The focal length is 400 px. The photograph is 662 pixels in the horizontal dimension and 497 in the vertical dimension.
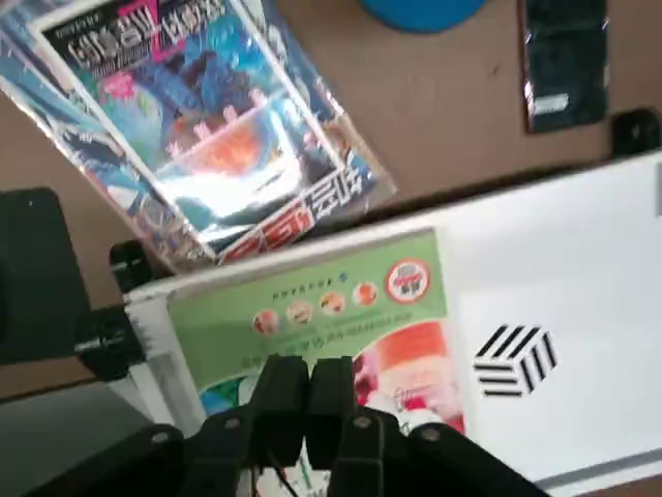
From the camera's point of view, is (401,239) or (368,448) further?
(401,239)

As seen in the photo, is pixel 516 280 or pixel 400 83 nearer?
pixel 516 280

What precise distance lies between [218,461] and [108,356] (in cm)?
20.5

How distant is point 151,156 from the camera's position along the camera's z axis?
0.310 metres

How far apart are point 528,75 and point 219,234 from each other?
0.999ft

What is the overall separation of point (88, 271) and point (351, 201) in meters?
0.254

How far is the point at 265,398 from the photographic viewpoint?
0.369ft

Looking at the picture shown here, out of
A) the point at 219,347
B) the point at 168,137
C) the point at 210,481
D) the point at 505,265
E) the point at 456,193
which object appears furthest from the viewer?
the point at 456,193

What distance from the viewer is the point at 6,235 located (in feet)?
1.168

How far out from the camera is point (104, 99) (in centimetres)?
29.3

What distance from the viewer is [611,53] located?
359mm

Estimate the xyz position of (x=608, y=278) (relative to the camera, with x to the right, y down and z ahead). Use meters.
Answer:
(0.200, 0.018, 0.288)

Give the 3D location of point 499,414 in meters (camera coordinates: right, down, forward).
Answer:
(0.130, 0.128, 0.314)

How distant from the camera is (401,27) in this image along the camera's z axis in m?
0.334

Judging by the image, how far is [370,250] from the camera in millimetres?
253

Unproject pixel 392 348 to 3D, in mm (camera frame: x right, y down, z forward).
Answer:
(40, 65, 273)

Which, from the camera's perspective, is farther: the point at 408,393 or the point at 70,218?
the point at 70,218

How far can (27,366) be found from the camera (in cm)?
39.1

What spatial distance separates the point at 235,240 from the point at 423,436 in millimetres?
273

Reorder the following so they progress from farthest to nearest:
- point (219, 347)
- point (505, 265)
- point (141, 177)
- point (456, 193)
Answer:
point (456, 193), point (141, 177), point (505, 265), point (219, 347)

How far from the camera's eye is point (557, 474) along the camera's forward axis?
1.095ft

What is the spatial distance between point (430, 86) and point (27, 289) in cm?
41.5

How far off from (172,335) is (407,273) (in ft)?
0.512
